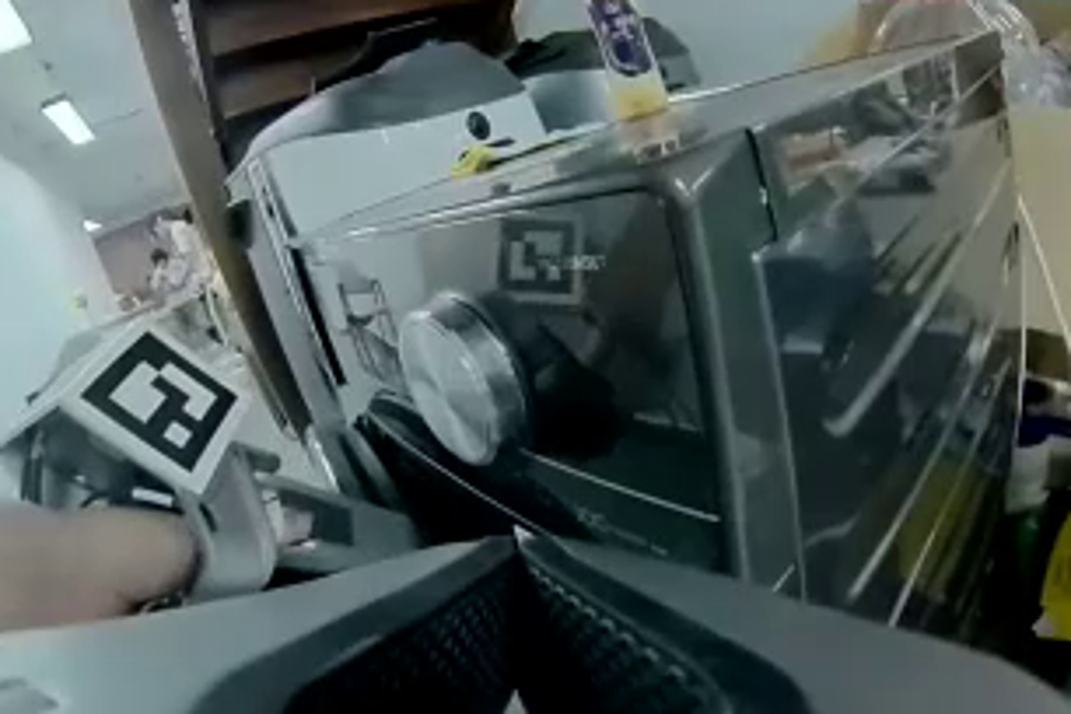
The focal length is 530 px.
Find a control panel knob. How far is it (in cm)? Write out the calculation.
Location: (460, 376)
Edge pixels: (418, 308), (504, 445)
Apparent size = sqrt((504 - 418)^2 + (445 - 308)^2) = 162 px
Actual size ≈ 5.5 cm
Distance = focal length * actual size / apparent size = 530 * 5.5 / 162 = 18.0 cm
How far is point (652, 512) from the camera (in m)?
0.142
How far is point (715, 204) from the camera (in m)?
0.111
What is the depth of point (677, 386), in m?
0.122
